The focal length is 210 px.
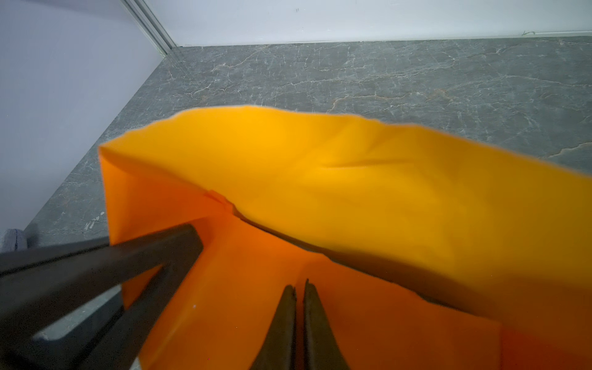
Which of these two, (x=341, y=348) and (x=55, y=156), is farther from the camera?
(x=55, y=156)

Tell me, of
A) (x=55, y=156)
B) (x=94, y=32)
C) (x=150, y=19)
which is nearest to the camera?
(x=55, y=156)

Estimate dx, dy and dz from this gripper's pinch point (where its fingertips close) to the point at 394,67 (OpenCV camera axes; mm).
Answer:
(150, -212, 231)

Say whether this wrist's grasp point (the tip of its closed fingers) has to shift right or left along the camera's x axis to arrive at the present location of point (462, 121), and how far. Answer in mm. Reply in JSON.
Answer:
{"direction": "right", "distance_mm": 204}

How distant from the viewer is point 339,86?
33.7 cm

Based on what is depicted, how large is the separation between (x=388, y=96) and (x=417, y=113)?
0.05m

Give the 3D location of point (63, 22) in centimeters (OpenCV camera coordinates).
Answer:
(-46.3, -28.3, 40.5)

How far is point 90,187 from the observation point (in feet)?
1.26

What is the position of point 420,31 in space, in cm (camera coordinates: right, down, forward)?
(19.9, -22.6, 34.3)

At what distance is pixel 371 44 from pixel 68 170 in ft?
2.06

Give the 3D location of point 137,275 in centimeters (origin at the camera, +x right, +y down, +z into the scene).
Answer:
(-5.9, 3.3, 7.5)

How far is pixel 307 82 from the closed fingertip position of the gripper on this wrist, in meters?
0.34

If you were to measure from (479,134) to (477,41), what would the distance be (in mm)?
162

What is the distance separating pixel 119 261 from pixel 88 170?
1.613 feet

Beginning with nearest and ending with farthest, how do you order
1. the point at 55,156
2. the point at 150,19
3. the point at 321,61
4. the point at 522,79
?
the point at 522,79
the point at 321,61
the point at 55,156
the point at 150,19

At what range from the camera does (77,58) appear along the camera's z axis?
0.43 metres

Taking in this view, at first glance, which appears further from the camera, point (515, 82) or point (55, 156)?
point (55, 156)

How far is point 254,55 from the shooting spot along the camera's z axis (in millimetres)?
437

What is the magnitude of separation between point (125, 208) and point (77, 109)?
551mm

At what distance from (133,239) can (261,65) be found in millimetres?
410

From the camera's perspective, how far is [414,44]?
1.103ft

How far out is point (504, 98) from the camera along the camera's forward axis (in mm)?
259

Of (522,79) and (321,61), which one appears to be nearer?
(522,79)

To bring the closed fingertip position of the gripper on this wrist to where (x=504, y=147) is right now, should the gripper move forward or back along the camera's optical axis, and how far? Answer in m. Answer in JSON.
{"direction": "forward", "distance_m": 0.138}

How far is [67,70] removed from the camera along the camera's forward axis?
1.361 feet

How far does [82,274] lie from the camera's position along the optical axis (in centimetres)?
6.3

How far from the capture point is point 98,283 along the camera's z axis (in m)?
0.07
